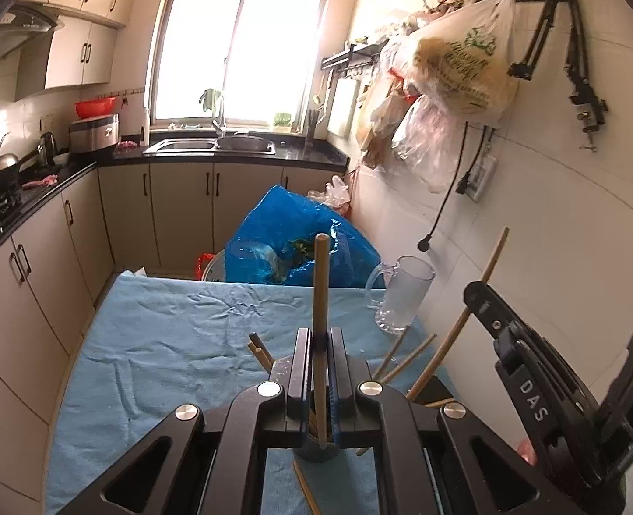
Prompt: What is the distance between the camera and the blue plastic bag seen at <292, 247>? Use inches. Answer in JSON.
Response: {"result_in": 34.4}

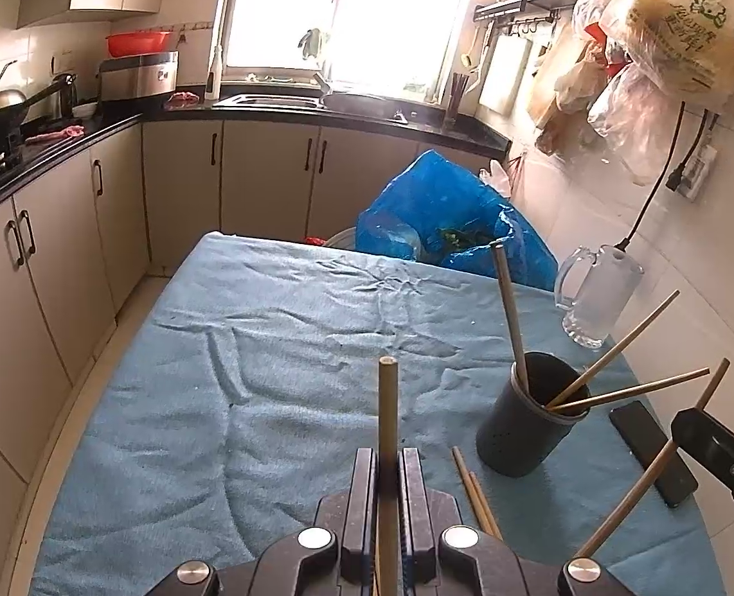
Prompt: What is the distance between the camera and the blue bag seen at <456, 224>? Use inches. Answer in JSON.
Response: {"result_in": 36.1}

